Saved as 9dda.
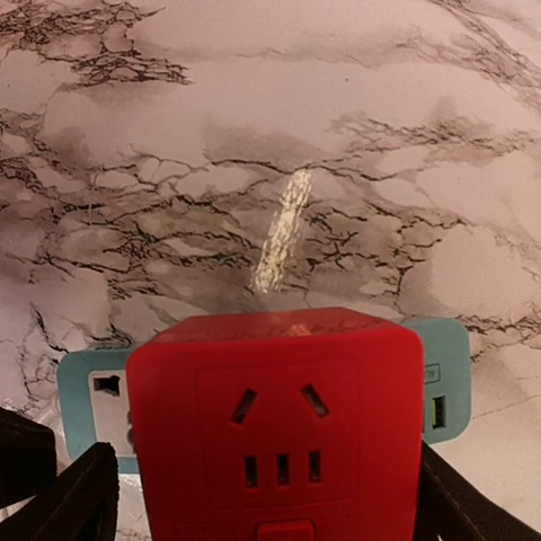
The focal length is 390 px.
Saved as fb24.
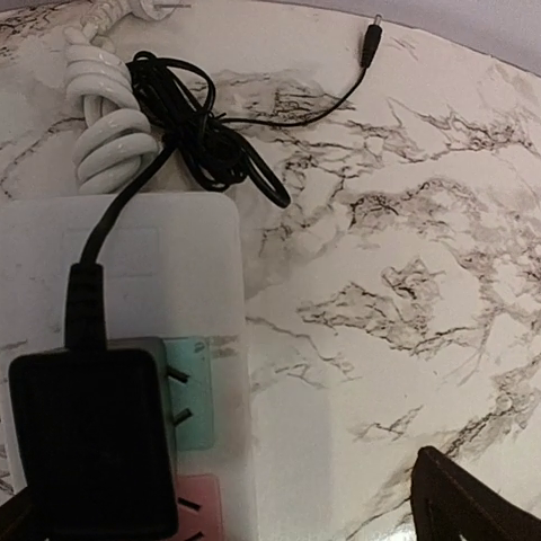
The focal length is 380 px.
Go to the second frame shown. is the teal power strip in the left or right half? left
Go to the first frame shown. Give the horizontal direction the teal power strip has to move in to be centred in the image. left
